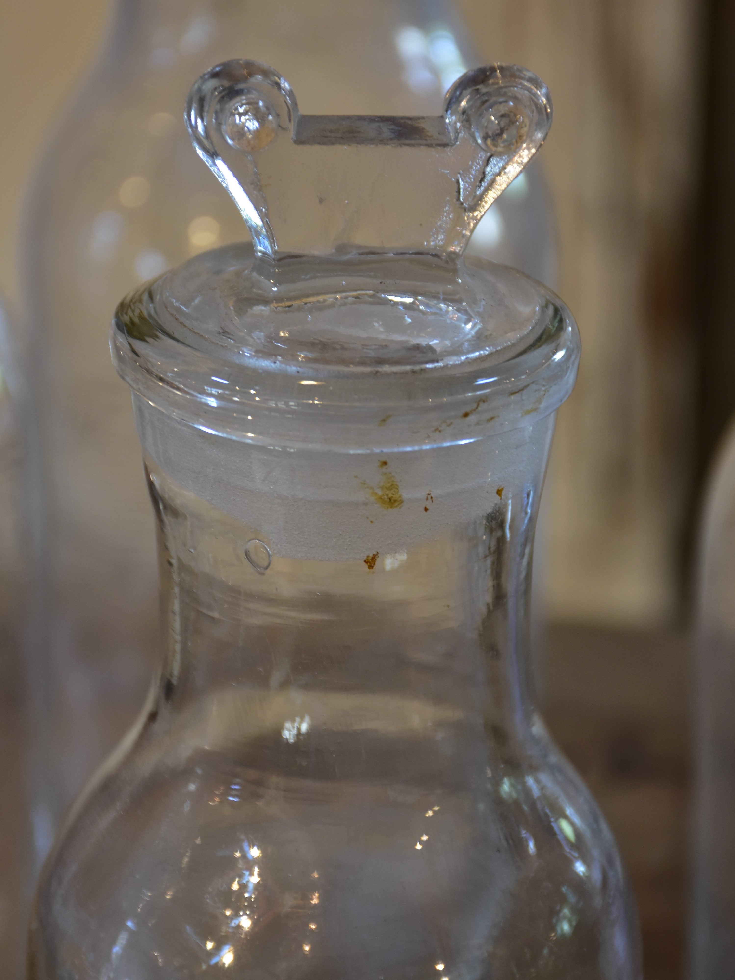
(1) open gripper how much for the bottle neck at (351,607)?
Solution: approx. 46 mm
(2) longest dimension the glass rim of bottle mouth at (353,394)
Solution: approx. 52 mm
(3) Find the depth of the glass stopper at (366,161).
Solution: approx. 236 mm
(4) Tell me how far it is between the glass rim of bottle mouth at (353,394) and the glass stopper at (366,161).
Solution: approx. 38 mm
